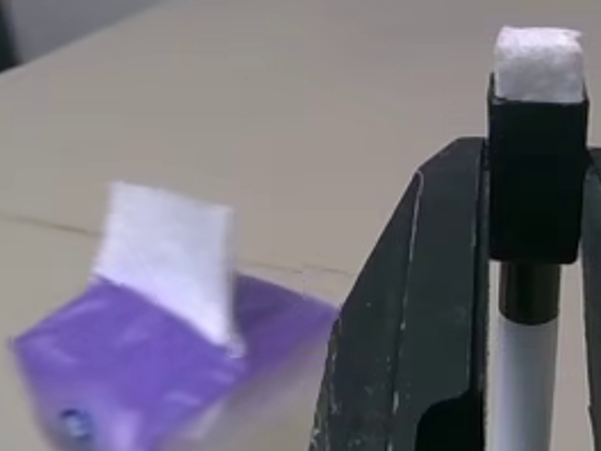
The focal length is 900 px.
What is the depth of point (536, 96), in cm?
11.0
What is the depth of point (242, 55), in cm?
90.9
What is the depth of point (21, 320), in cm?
50.1
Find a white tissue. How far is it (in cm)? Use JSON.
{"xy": [167, 247], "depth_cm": 37.0}
